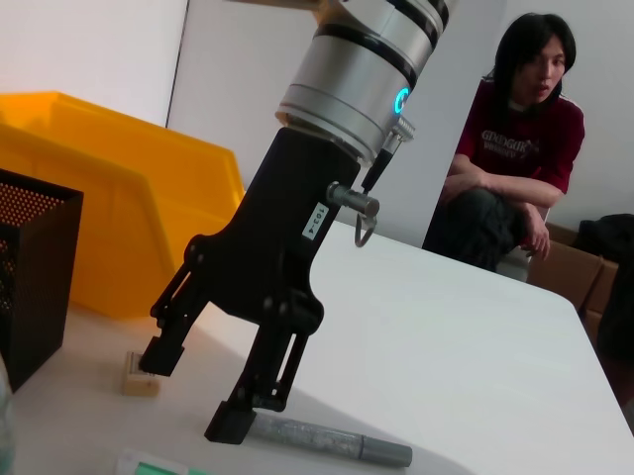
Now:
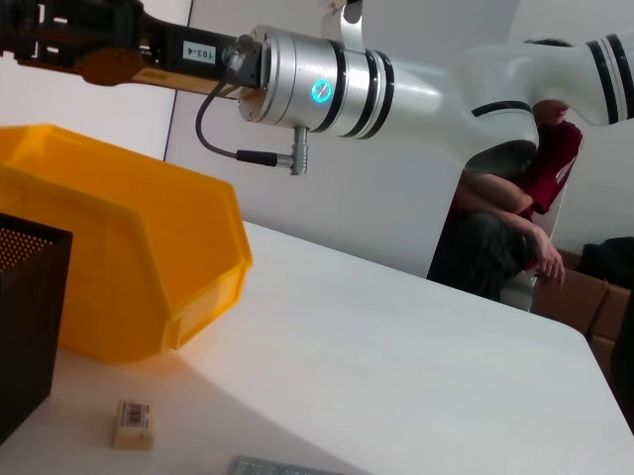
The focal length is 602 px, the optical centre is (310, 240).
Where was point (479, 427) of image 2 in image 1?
[467, 384]
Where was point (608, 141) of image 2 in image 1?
[606, 114]
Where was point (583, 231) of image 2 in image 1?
[581, 207]
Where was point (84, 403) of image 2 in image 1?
[94, 354]
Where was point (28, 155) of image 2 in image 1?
[35, 121]
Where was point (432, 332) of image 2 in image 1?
[425, 297]
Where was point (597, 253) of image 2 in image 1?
[594, 230]
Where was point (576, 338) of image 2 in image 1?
[565, 306]
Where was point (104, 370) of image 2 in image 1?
[112, 325]
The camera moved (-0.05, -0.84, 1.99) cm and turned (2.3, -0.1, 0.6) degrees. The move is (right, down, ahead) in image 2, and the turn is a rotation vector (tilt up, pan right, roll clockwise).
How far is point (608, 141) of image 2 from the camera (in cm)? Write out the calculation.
Match in image 1: (606, 114)
Lens distortion: small
With the camera's turn undone = (606, 114) rotated by (-2.3, 0.1, -0.6) degrees = (604, 136)
Shift in y = 136 - 141 = -5 px, too small to triangulate
Depth ≈ 272.5 cm
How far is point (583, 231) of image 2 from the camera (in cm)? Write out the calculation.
Match in image 1: (581, 207)
Lens distortion: small
With the camera's turn undone = (581, 207) rotated by (-2.3, 0.1, -0.6) degrees = (582, 228)
Shift in y = 228 - 231 = -3 px, too small to triangulate
Depth ≈ 285.1 cm
